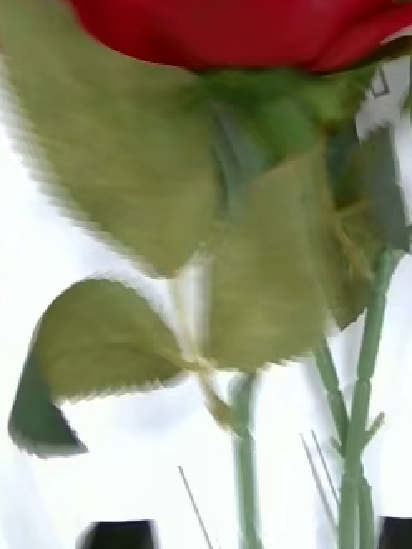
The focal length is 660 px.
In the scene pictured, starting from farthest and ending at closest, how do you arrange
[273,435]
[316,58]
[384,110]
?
[273,435]
[384,110]
[316,58]

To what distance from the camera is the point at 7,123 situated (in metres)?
0.225

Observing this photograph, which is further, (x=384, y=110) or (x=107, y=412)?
(x=107, y=412)

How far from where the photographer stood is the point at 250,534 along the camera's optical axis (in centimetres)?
24.5

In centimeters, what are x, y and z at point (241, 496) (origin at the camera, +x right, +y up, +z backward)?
(1.3, -8.0, -24.3)

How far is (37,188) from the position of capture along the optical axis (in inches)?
8.99

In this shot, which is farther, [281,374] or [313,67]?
[281,374]

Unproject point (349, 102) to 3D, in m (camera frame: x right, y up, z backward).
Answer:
(0.042, 0.050, -0.183)

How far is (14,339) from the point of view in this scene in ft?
0.794

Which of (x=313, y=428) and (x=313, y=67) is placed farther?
(x=313, y=428)

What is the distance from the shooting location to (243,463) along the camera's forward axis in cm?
23.9

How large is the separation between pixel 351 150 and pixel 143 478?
0.141 metres

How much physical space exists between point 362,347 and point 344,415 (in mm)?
25

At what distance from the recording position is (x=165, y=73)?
17.1cm

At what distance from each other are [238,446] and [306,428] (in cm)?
2.5

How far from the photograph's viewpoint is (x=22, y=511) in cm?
24.4

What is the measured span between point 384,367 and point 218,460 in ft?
0.225

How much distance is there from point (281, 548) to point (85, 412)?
0.285 feet

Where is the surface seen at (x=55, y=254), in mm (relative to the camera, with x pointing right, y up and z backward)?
(-52, 7, -233)

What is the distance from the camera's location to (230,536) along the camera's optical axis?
0.809ft

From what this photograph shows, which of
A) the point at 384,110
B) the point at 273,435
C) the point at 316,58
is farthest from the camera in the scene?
the point at 273,435

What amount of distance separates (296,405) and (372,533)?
0.053 metres

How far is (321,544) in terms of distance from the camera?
0.242m
